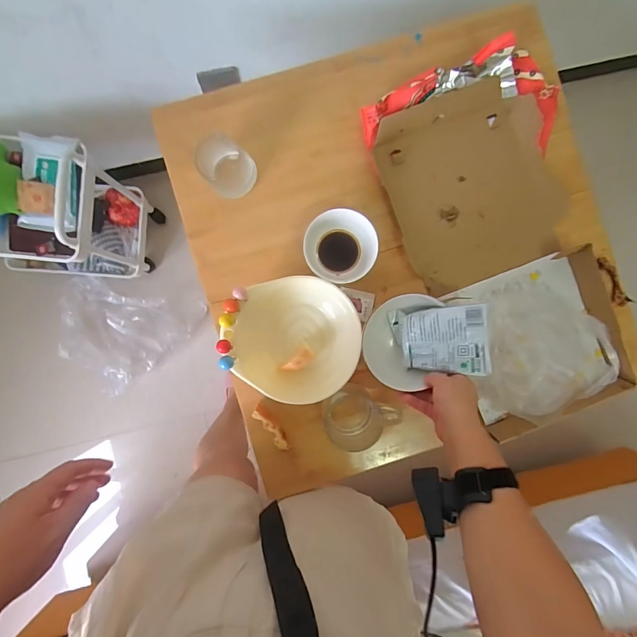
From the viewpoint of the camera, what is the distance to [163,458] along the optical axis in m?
1.240

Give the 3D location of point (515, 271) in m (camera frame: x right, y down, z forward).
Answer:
(0.331, -0.078, 0.632)

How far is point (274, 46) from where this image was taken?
85.0 cm

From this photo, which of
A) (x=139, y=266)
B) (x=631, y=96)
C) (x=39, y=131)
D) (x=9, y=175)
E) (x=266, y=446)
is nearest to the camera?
(x=266, y=446)

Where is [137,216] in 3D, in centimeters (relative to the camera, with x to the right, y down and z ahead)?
(-50.8, -28.5, 105.6)

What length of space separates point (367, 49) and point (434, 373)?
1.821 ft

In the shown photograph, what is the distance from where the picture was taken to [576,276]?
62.7cm

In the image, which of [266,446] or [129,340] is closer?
[266,446]

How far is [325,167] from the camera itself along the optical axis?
630mm

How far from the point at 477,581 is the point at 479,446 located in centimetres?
12.5

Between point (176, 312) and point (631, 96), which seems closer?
point (176, 312)

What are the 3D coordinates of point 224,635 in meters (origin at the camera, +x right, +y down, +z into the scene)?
(-0.079, 0.265, 0.315)

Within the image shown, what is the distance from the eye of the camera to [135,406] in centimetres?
119.0

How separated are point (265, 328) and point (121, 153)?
0.771 meters

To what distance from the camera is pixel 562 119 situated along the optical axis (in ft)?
2.157

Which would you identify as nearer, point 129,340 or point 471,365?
point 471,365

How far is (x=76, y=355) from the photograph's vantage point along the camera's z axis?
1139 millimetres

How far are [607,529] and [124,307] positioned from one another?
1310mm

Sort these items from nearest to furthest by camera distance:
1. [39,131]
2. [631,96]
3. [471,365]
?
[471,365], [39,131], [631,96]

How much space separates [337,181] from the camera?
630mm

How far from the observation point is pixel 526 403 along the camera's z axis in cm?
55.2

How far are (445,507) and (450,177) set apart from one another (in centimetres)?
50.0

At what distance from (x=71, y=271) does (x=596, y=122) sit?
2180 mm
